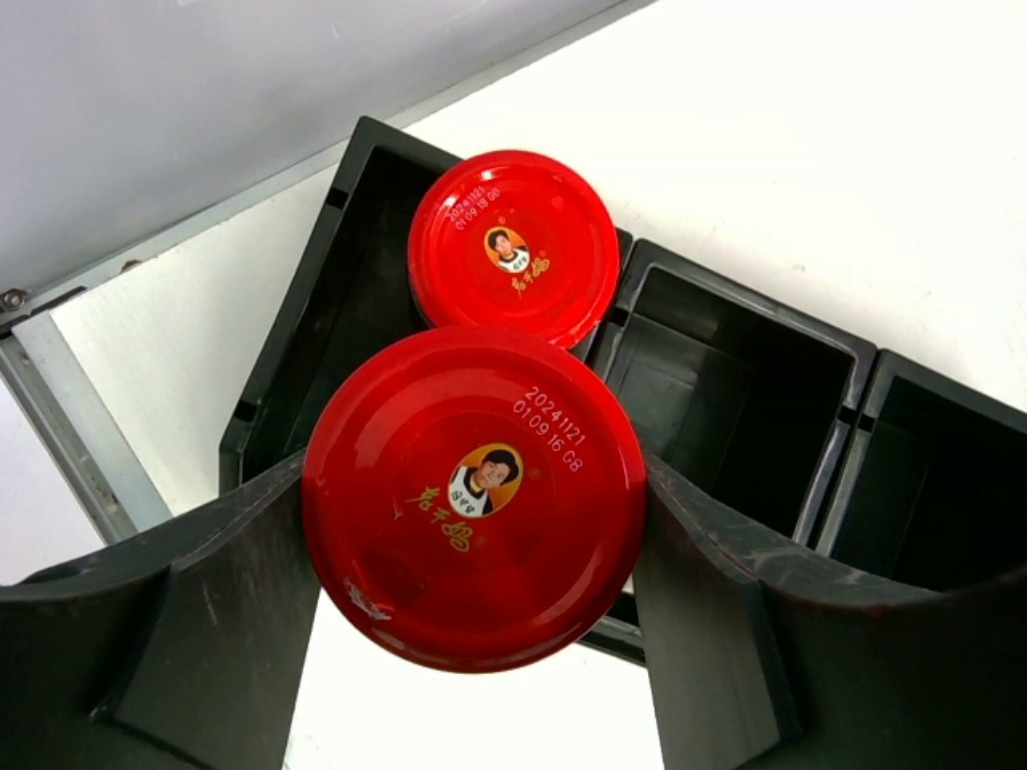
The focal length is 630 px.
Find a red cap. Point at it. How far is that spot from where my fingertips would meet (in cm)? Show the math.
Where the fingertips would meet: pixel (478, 462), depth ≈ 14.9 cm
Red cap: pixel (475, 472), depth ≈ 12.1 cm
Ahead = object depth - fingertip depth = 12.1 - 14.9 = -2.8 cm
Right of the fingertips ≈ 0.0 cm
Down from the fingertips ≈ -0.1 cm
Total distance = √(ahead² + right² + down²) = √((-2.8)² + 0.0² + (-0.1)²) = 2.8 cm
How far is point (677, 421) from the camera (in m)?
0.337
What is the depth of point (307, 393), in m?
0.309
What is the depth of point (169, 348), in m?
0.306
